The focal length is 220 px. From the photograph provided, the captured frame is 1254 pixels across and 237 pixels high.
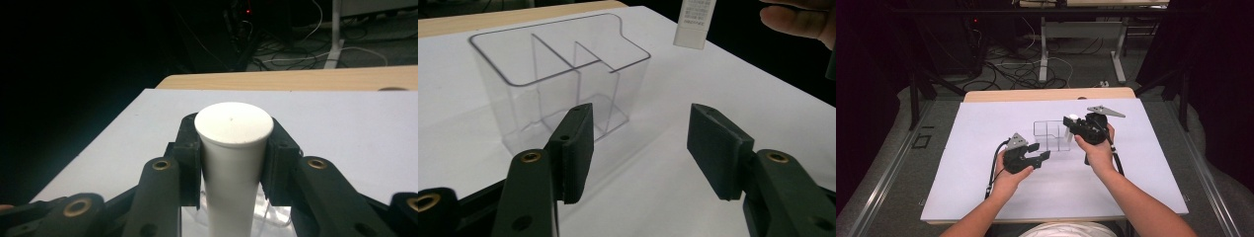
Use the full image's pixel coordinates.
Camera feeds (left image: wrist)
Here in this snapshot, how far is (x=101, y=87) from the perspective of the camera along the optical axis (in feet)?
3.506

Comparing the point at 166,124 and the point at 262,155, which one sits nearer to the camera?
the point at 262,155

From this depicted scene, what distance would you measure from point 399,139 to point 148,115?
0.440 metres

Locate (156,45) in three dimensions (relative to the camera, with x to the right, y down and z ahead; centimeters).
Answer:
(-34.4, -48.1, 140.6)

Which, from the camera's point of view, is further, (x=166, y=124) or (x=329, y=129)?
(x=166, y=124)

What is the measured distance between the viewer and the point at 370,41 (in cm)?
139.6

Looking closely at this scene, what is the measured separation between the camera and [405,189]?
0.214 meters

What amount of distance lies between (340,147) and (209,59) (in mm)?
1343

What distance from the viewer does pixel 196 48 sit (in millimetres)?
1476

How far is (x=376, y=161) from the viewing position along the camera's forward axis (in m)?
0.242

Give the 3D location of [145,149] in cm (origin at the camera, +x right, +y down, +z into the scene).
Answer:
(-12.1, 6.0, 41.0)

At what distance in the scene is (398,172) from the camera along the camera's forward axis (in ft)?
0.744

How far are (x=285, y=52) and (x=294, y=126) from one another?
1.505m

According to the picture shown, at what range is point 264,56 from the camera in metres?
1.716

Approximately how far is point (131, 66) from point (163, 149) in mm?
978

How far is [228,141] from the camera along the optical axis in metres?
0.074

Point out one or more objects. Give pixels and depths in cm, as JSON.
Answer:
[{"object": "smooth white tube", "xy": [233, 152], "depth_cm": 7.6}]
